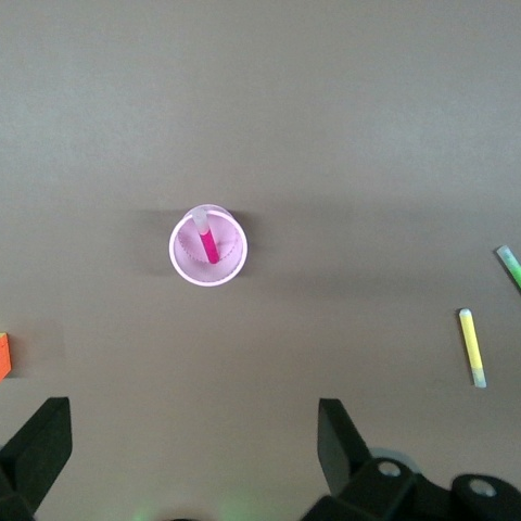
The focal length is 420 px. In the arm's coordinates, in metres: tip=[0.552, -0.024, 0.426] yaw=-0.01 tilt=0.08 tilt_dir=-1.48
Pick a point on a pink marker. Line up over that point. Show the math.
Pink marker: at (208, 240)
Spot straight below the gripper: (211, 260)
Error right in the image ~ -0.001 m
Error up in the image ~ 0.032 m
Image right, in the arm's axes = (cos(yaw), sin(yaw)) = (cos(-0.01), sin(-0.01)) = (1.000, -0.010)
Image up, in the arm's axes = (-sin(yaw), cos(yaw)) = (0.010, 1.000)
Move = error right * image right + error up * image up = -0.001 * (1.000, -0.010) + 0.032 * (0.010, 1.000) = (-0.001, 0.032) m
Goal = tip + move = (0.552, -0.024) + (-0.001, 0.032) = (0.551, 0.008) m
Distance to move = sqrt((-0.001)**2 + 0.032**2) = 0.032 m
Lined up before moving (within 0.02 m)? 0.032 >= 0.02, so no
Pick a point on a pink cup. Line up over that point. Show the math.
Pink cup: at (179, 258)
Spot straight below the gripper: (211, 260)
Error right in the image ~ -0.038 m
Error up in the image ~ 0.011 m
Image right, in the arm's axes = (cos(yaw), sin(yaw)) = (cos(-0.01), sin(-0.01)) = (1.000, -0.010)
Image up, in the arm's axes = (-sin(yaw), cos(yaw)) = (0.010, 1.000)
Move = error right * image right + error up * image up = -0.038 * (1.000, -0.010) + 0.011 * (0.010, 1.000) = (-0.038, 0.011) m
Goal = tip + move = (0.552, -0.024) + (-0.038, 0.011) = (0.514, -0.013) m
Distance to move = sqrt((-0.038)**2 + 0.011**2) = 0.040 m
Lined up before moving (within 0.02 m)? 0.040 >= 0.02, so no
